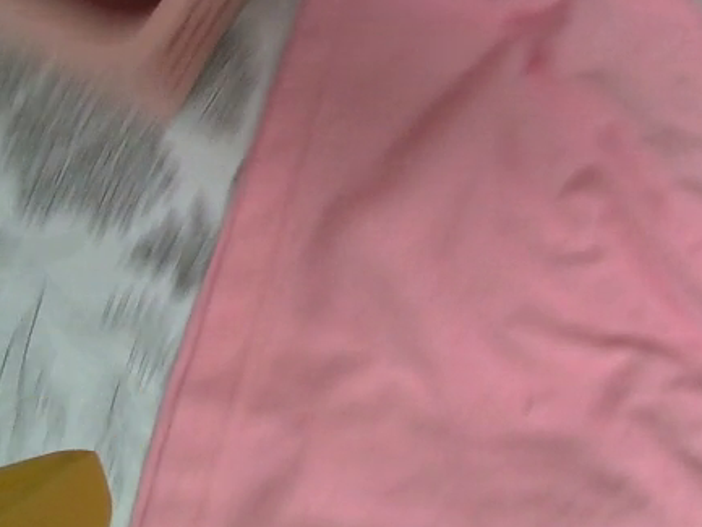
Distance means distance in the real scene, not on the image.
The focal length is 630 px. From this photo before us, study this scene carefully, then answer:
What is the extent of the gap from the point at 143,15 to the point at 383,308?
141 millimetres

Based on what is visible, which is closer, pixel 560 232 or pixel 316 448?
pixel 316 448

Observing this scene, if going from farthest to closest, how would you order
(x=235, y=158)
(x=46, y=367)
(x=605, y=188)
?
(x=605, y=188) > (x=235, y=158) > (x=46, y=367)

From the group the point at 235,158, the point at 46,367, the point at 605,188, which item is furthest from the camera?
the point at 605,188

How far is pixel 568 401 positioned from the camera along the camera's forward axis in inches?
9.96

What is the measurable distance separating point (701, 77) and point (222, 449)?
273 mm

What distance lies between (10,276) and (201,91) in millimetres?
95

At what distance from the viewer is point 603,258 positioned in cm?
26.6

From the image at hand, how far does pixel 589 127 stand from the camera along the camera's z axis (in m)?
0.274

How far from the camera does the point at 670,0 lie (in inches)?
11.56

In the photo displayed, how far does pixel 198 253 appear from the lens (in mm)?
238

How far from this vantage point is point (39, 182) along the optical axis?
23.3cm

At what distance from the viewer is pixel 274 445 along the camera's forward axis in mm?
232

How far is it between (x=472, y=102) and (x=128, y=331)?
16.4 cm

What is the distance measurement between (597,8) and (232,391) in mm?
236

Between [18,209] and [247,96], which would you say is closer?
[18,209]

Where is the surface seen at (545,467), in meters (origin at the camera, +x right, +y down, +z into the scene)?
(0.077, 0.081, 0.247)

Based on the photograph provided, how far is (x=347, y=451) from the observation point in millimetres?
236

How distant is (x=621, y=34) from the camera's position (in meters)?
0.286

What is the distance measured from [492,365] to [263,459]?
0.309 feet

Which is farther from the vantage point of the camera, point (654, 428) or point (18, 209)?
point (654, 428)

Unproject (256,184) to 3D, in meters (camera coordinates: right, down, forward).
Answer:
(-0.036, -0.031, 0.246)

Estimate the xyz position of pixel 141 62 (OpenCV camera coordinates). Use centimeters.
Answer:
(-5.3, -5.2, 16.4)
